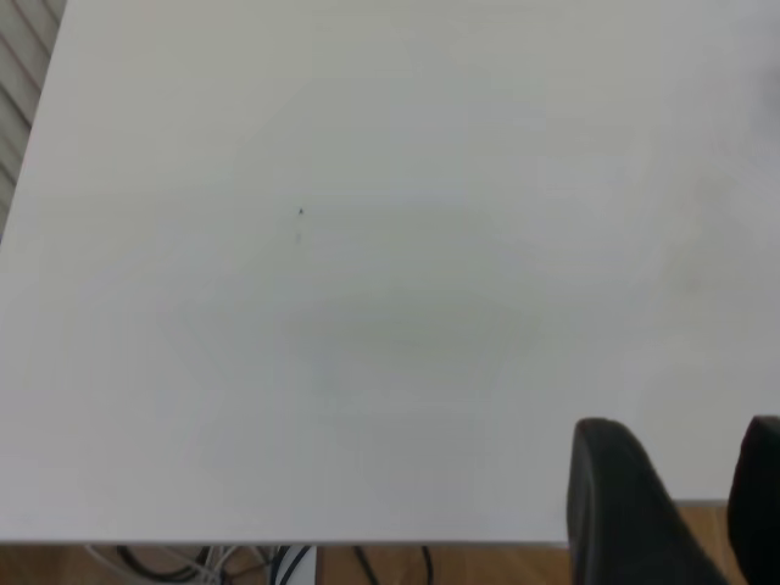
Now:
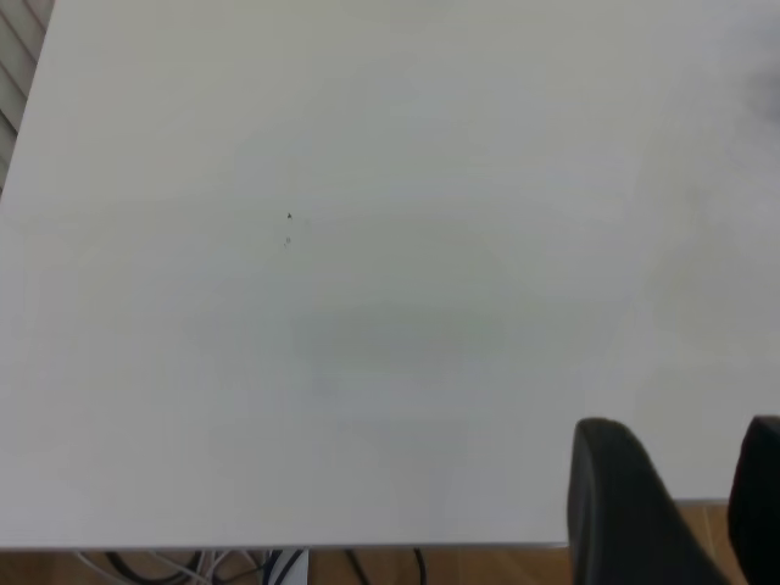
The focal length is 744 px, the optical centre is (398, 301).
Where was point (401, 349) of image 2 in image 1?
[407, 344]
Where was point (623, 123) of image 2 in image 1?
[634, 121]
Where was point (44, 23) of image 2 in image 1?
[59, 18]
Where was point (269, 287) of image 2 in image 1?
[277, 281]
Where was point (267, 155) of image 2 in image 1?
[276, 149]
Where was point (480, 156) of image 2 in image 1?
[490, 153]
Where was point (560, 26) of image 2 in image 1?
[572, 22]
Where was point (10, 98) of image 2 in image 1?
[23, 89]
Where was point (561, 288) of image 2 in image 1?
[568, 285]
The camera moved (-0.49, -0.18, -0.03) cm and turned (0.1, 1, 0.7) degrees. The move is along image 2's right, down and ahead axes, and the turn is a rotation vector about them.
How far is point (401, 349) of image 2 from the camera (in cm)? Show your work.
Match in image 1: (407, 344)
Lens distortion: small
With the camera's turn undone = (407, 344) rotated by (-0.1, -1, -0.7) degrees = (395, 345)
Disparity in x = 395 - 401 = -6 px, too small to triangulate
Depth: about 51.0 cm
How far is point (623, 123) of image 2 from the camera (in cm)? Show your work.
Match in image 1: (634, 121)
Lens distortion: small
With the camera's turn undone = (634, 121) rotated by (-0.1, -1, -0.7) degrees = (617, 121)
Disparity in x = 617 - 623 = -6 px, too small to triangulate
Depth: about 58.8 cm
